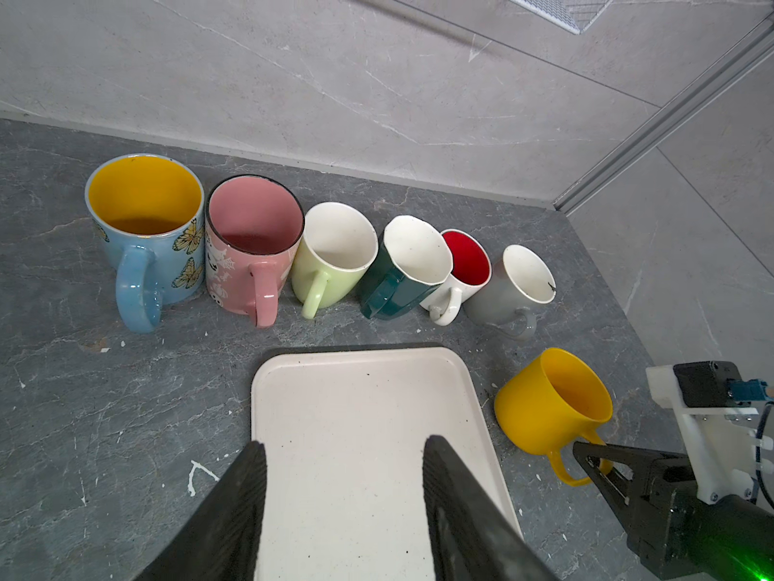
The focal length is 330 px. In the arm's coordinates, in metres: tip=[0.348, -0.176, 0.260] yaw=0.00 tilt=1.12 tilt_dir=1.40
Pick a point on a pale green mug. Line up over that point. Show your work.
Pale green mug: at (338, 247)
Going straight down, the gripper lands at: (247, 508)
Gap right in the image ≈ 0.056 m
Gap up in the image ≈ 0.233 m
Image right, in the arm's axes = (cos(yaw), sin(yaw)) = (cos(0.00), sin(0.00)) = (1.000, 0.000)
Image up, in the arm's axes = (-sin(yaw), cos(yaw)) = (0.000, 1.000)
Move = gap right × image right + gap up × image up = 0.056 × (1.000, 0.000) + 0.233 × (0.000, 1.000) = (0.056, 0.233) m
Goal = tip + move = (0.348, -0.176) + (0.056, 0.233) = (0.404, 0.057) m
Length of the move = √(0.056² + 0.233²) = 0.240 m
Lined up before moving (within 0.02 m)? 0.240 ≥ 0.02, so no
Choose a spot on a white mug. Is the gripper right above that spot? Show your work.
White mug: at (477, 267)
Going straight down, the gripper lands at: (247, 508)
Gap right in the image ≈ 0.254 m
Gap up in the image ≈ 0.254 m
Image right, in the arm's axes = (cos(yaw), sin(yaw)) = (cos(0.00), sin(0.00)) = (1.000, 0.000)
Image up, in the arm's axes = (-sin(yaw), cos(yaw)) = (0.000, 1.000)
Move = gap right × image right + gap up × image up = 0.254 × (1.000, 0.000) + 0.254 × (0.000, 1.000) = (0.254, 0.254) m
Goal = tip + move = (0.348, -0.176) + (0.254, 0.254) = (0.602, 0.078) m
Length of the move = √(0.254² + 0.254²) = 0.359 m
Lined up (within 0.02 m)? 0.359 ≥ 0.02, so no
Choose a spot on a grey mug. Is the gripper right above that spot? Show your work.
Grey mug: at (519, 289)
Going straight down, the gripper lands at: (247, 508)
Gap right in the image ≈ 0.275 m
Gap up in the image ≈ 0.204 m
Image right, in the arm's axes = (cos(yaw), sin(yaw)) = (cos(0.00), sin(0.00)) = (1.000, 0.000)
Image up, in the arm's axes = (-sin(yaw), cos(yaw)) = (0.000, 1.000)
Move = gap right × image right + gap up × image up = 0.275 × (1.000, 0.000) + 0.204 × (0.000, 1.000) = (0.275, 0.204) m
Goal = tip + move = (0.348, -0.176) + (0.275, 0.204) = (0.623, 0.028) m
Length of the move = √(0.275² + 0.204²) = 0.342 m
Lined up (within 0.02 m)? 0.342 ≥ 0.02, so no
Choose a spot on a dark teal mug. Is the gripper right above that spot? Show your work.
Dark teal mug: at (380, 287)
Going straight down, the gripper lands at: (247, 508)
Gap right in the image ≈ 0.102 m
Gap up in the image ≈ 0.186 m
Image right, in the arm's axes = (cos(yaw), sin(yaw)) = (cos(0.00), sin(0.00)) = (1.000, 0.000)
Image up, in the arm's axes = (-sin(yaw), cos(yaw)) = (0.000, 1.000)
Move = gap right × image right + gap up × image up = 0.102 × (1.000, 0.000) + 0.186 × (0.000, 1.000) = (0.102, 0.186) m
Goal = tip + move = (0.348, -0.176) + (0.102, 0.186) = (0.450, 0.010) m
Length of the move = √(0.102² + 0.186²) = 0.212 m
Lined up (within 0.02 m)? 0.212 ≥ 0.02, so no
